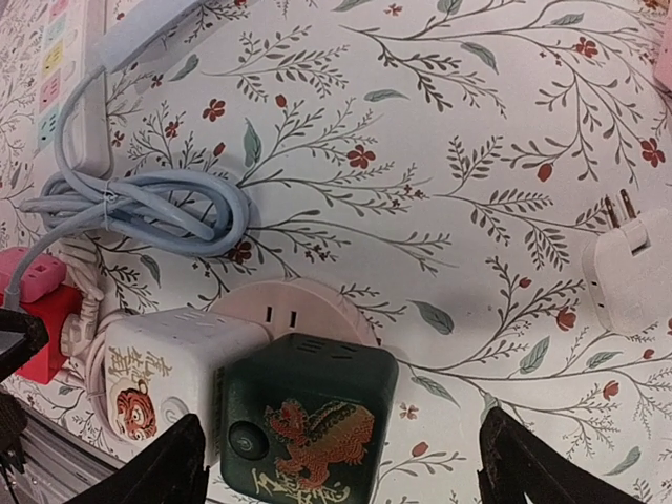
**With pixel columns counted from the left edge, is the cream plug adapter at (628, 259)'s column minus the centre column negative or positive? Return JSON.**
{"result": "positive"}

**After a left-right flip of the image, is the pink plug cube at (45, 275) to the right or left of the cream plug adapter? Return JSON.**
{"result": "right"}

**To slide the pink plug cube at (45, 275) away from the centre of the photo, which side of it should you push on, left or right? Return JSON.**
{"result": "right"}

